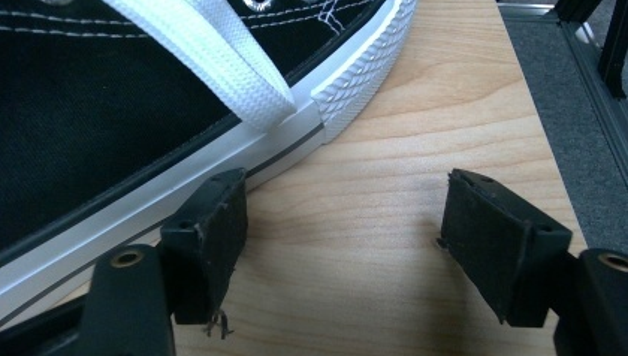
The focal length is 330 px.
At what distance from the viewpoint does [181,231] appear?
62mm

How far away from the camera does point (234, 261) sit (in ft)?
0.265

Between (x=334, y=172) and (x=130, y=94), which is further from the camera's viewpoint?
(x=334, y=172)

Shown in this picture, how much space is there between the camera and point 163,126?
8.3 cm

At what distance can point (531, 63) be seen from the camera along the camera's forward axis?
0.953 metres

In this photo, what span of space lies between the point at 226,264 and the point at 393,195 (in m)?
0.062

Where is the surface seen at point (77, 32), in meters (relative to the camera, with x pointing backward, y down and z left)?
(-0.071, -0.032, 0.053)

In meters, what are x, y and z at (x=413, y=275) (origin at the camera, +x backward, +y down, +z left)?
(-0.100, 0.030, -0.031)

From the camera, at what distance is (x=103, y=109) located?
76mm

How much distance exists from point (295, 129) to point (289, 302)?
52 mm

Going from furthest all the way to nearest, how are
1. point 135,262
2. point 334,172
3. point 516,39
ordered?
point 516,39 > point 334,172 > point 135,262

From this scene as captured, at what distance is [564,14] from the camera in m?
1.009

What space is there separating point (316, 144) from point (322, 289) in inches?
1.90

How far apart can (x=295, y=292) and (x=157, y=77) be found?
7.0 centimetres

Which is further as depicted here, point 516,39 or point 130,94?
point 516,39

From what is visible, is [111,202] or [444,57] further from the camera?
[444,57]

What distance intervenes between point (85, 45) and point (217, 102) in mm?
31

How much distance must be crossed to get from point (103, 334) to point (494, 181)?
0.284ft

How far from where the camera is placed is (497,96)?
134 mm

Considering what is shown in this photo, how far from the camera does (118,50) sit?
2.99 inches

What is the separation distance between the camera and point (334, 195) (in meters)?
0.113

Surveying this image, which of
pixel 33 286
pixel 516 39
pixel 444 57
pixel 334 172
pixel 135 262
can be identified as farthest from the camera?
pixel 516 39

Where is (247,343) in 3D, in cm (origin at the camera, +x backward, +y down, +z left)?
(-9.1, 4.7, 1.9)
